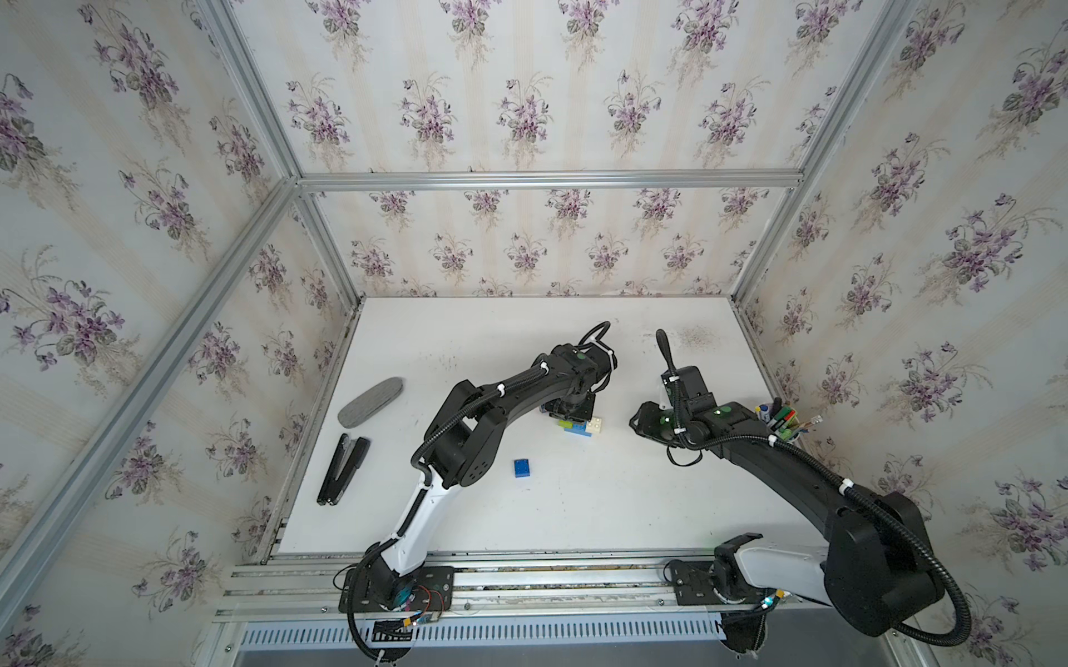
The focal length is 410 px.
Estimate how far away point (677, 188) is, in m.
1.021
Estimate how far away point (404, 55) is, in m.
0.792
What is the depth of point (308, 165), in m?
0.934
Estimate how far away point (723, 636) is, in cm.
70.7
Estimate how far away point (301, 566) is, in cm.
79.6
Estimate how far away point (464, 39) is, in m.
0.782
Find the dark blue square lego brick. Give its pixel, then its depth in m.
(522, 465), 0.878 m
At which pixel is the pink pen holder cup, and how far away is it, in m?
(784, 423), 0.848 m
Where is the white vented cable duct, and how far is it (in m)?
(317, 637), 0.697 m
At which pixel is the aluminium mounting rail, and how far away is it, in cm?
(485, 577), 76.5 cm
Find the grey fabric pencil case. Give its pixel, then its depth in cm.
(364, 405), 94.6 cm
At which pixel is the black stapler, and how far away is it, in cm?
(351, 454), 88.1 cm
